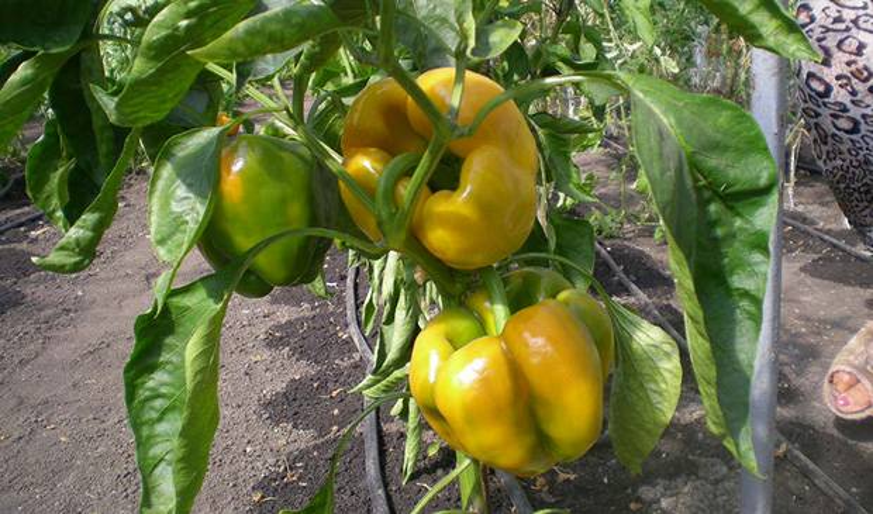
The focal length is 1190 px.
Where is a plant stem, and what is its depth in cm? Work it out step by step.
Pixel: (532, 90)
Endpoints: (455, 134), (614, 73)
Size in pixels = sqrt((614 - 455)**2 + (134 - 73)**2) = 170 px
Physical size ~ 7.1 cm
Depth = focal length * physical size / size in pixels = 1190 * 7.1 / 170 = 49.7 cm
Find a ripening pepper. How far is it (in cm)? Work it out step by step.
Pixel: (514, 379)
Endpoints: (410, 387), (603, 372)
Size in pixels = sqrt((603 - 410)**2 + (387 - 372)**2) = 194 px
Physical size ~ 8.3 cm
Depth = focal length * physical size / size in pixels = 1190 * 8.3 / 194 = 50.9 cm
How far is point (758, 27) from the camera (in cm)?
44.8
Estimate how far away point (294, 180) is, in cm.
54.7
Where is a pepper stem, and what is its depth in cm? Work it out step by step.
Pixel: (496, 297)
Endpoints: (489, 266), (501, 331)
Size in pixels = sqrt((501 - 489)**2 + (331 - 266)**2) = 66 px
Physical size ~ 3.0 cm
Depth = focal length * physical size / size in pixels = 1190 * 3.0 / 66 = 54.1 cm
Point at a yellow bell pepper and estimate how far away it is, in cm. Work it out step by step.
Pixel: (483, 168)
Endpoints: (358, 96), (530, 231)
Size in pixels = sqrt((530 - 358)**2 + (231 - 96)**2) = 219 px
Physical size ~ 9.3 cm
Depth = focal length * physical size / size in pixels = 1190 * 9.3 / 219 = 50.5 cm
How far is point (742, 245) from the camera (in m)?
0.447
